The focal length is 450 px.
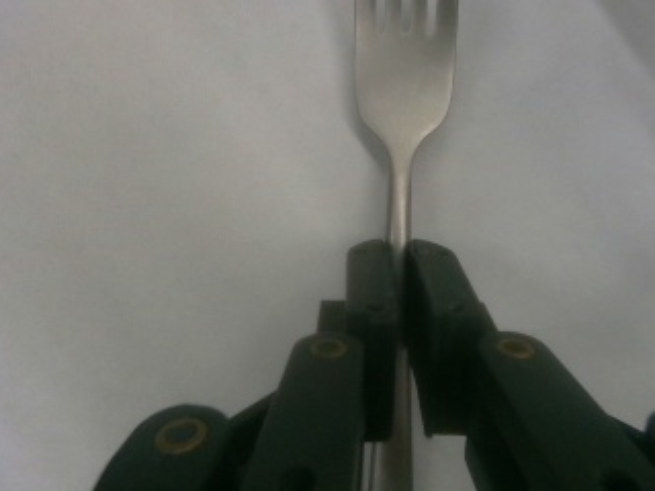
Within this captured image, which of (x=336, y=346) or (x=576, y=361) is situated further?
(x=576, y=361)

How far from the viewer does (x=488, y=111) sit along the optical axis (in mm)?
113

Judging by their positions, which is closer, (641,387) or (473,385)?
(473,385)

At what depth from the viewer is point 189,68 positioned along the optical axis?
0.388ft

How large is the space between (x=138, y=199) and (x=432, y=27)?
8.4 centimetres

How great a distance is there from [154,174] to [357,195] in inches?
2.09

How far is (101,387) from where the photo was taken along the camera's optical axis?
0.398 feet

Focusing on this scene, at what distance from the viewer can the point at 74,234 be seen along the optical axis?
4.75 inches

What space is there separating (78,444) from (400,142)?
0.374ft

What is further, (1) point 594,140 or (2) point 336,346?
(1) point 594,140

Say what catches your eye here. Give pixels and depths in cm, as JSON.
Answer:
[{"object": "fork", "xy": [402, 62], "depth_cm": 9.1}]

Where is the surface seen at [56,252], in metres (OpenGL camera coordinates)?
(-0.071, -0.002, -0.121)

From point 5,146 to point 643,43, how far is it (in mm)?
169

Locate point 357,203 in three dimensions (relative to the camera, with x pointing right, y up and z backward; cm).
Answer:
(0.8, 1.1, -11.6)

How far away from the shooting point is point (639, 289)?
112 mm

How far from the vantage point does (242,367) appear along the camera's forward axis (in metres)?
0.119

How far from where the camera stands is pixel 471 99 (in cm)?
11.4

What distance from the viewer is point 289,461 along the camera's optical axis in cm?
4.8
